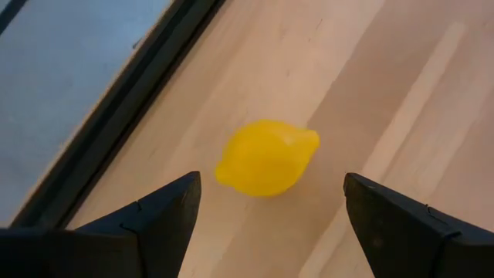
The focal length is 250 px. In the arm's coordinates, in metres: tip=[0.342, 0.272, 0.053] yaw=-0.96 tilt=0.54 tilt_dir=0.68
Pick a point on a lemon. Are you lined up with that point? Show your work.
Lemon: at (266, 157)
Spot straight below the gripper: (270, 186)
Error right in the image ≈ -0.002 m
Error up in the image ≈ 0.015 m
Image right, in the arm's axes = (cos(yaw), sin(yaw)) = (cos(-0.96), sin(-0.96)) = (0.574, -0.819)
Image up, in the arm's axes = (-sin(yaw), cos(yaw)) = (0.819, 0.574)
Move = error right * image right + error up * image up = -0.002 * (0.574, -0.819) + 0.015 * (0.819, 0.574) = (0.011, 0.010) m
Target = tip + move = (0.342, 0.272) + (0.011, 0.010) = (0.353, 0.282) m
Distance to move = sqrt(0.011^2 + 0.010^2) = 0.015 m
Lined up (within 0.02 m)? 0.015 < 0.02, so yes
